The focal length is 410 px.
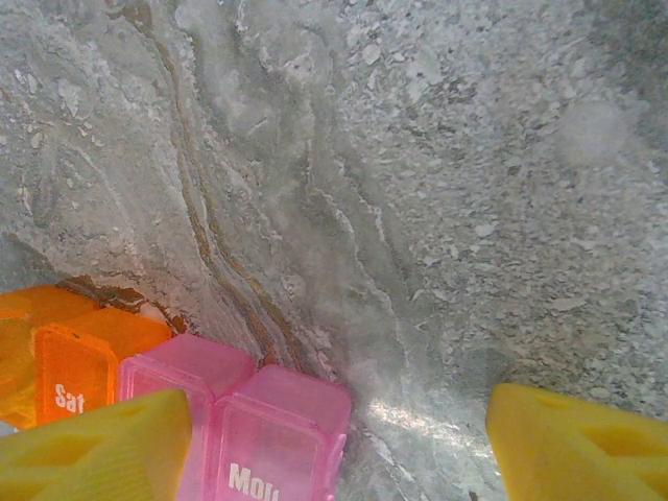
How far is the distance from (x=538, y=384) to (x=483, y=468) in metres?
0.026

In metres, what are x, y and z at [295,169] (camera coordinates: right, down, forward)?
(-0.010, -0.020, 0.100)

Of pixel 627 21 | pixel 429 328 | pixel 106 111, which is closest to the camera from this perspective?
pixel 627 21

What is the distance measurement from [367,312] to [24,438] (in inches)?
2.79

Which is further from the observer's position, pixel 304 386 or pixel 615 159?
pixel 304 386

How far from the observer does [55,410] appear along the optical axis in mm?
112

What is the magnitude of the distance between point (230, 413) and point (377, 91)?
0.079m

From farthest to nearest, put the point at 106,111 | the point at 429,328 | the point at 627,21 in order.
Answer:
the point at 106,111, the point at 429,328, the point at 627,21

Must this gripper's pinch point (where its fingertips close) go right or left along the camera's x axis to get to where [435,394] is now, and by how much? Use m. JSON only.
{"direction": "right", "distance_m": 0.023}

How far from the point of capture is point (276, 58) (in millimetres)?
97

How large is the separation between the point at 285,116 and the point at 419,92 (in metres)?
0.032

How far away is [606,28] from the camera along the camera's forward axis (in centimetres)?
7.4

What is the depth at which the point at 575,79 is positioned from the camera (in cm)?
7.7

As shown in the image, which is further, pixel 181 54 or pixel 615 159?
pixel 181 54

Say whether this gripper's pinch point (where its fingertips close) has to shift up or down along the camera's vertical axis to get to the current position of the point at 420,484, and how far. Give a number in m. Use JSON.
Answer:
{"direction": "down", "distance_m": 0.025}

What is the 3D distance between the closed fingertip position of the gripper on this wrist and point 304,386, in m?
0.011

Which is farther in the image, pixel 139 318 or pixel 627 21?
pixel 139 318

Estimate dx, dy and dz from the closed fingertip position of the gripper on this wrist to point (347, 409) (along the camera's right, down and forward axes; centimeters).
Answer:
(0.2, 0.2, 0.3)

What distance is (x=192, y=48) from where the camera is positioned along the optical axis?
104 mm

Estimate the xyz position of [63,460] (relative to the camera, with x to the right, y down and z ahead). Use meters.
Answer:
(-0.048, 0.037, 0.072)

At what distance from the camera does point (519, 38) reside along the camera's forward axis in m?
0.079

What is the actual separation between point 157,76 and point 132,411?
0.277 feet

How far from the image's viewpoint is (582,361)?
8.6 centimetres

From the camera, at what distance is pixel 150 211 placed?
0.387ft

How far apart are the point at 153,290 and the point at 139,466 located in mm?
61

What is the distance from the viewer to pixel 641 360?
3.23 inches

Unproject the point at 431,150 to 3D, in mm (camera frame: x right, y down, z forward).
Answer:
(21, -22, 89)
